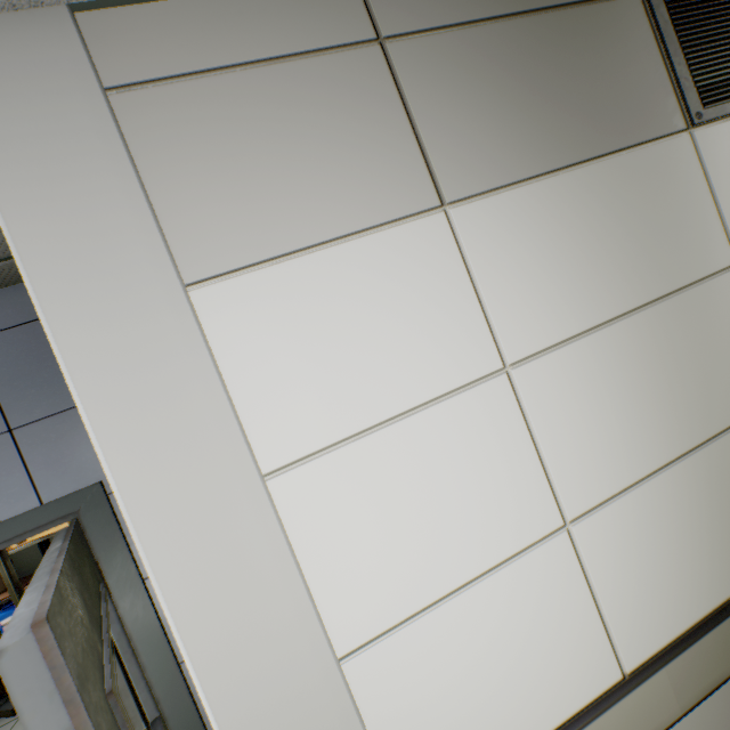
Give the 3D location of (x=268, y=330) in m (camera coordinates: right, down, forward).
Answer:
(-0.24, -0.09, 0.92)

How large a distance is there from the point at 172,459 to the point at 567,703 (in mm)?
1286

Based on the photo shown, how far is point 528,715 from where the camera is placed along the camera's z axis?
3.34 ft

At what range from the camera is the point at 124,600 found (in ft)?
6.15

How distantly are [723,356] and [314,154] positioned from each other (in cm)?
149

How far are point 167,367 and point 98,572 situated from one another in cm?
158

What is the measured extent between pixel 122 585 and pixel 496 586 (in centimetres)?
190

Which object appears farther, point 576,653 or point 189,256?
point 576,653

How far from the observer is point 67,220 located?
807 millimetres

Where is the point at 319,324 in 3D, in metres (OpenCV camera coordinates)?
(-0.12, -0.11, 0.95)

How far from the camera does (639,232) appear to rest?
120cm

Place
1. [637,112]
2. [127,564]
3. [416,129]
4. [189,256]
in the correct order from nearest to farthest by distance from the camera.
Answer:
1. [189,256]
2. [416,129]
3. [637,112]
4. [127,564]

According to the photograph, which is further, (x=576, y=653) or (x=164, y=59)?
(x=576, y=653)

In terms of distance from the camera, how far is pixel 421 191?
104 cm

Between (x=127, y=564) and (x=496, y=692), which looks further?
(x=127, y=564)

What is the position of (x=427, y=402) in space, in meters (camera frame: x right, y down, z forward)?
(0.17, 0.10, 1.00)

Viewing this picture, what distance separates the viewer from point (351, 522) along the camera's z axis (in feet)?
3.09

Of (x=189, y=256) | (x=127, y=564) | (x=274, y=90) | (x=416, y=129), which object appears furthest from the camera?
(x=127, y=564)

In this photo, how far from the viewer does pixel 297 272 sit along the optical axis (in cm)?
95

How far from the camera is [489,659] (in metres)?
1.00

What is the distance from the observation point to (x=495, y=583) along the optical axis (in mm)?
1019

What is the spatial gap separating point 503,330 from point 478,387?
0.19 meters

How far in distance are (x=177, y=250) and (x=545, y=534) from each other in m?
1.26
